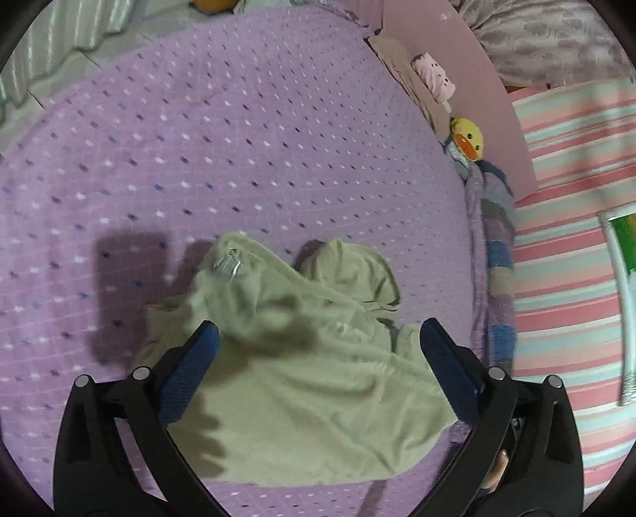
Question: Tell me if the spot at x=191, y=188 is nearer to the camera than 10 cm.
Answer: No.

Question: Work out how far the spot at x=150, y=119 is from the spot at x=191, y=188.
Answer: 13 cm.

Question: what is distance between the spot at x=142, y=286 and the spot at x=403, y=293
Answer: 53 cm.

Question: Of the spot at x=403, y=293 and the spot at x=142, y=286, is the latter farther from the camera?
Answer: No.

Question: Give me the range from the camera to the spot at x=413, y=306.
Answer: 59 cm.

